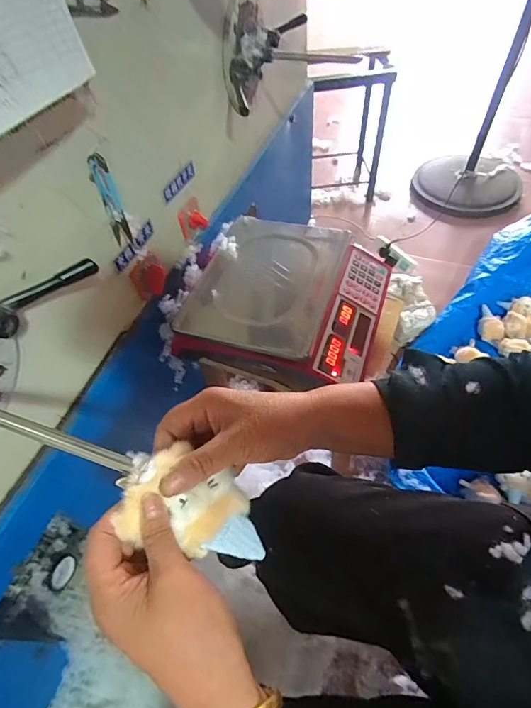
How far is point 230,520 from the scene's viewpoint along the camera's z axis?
286 mm

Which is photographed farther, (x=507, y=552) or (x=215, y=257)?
(x=215, y=257)

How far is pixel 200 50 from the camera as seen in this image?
24.48 inches

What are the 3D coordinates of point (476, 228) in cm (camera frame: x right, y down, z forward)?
(81.9, -49.1, 157.5)

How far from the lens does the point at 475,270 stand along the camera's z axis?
127.7cm

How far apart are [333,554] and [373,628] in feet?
0.270

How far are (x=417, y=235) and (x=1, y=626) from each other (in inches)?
60.28

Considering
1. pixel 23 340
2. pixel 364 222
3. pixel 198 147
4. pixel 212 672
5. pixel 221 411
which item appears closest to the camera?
pixel 212 672

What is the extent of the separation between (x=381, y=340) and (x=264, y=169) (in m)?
1.063

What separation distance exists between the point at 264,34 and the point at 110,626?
902 mm

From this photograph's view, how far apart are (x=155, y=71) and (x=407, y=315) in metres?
0.913

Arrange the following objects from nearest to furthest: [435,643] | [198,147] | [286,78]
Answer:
[435,643], [198,147], [286,78]

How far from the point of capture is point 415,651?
400 mm

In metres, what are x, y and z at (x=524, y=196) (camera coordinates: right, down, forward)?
(1.049, -0.641, 1.638)

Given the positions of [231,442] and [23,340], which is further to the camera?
[23,340]

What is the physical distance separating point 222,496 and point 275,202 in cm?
150.6

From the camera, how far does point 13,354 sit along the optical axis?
437 millimetres

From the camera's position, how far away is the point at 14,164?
0.390 metres

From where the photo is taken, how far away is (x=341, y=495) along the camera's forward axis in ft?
1.462

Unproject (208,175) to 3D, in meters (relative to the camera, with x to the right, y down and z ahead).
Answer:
(-0.105, -0.325, 0.735)

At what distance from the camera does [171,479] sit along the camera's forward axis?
0.277m

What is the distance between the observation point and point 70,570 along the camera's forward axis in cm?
64.9

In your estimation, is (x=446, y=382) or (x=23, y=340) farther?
(x=23, y=340)
